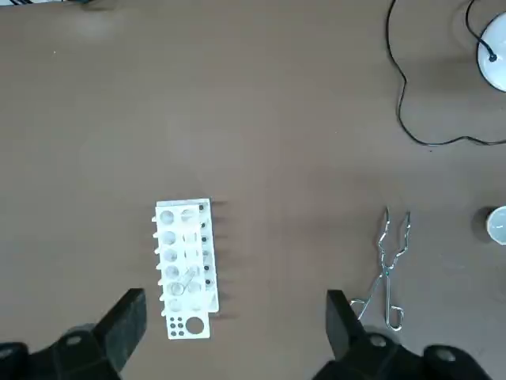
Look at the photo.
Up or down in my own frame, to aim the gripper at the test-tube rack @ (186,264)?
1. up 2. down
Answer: 2
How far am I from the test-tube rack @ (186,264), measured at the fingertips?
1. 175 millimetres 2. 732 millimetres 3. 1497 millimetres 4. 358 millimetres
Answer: 4
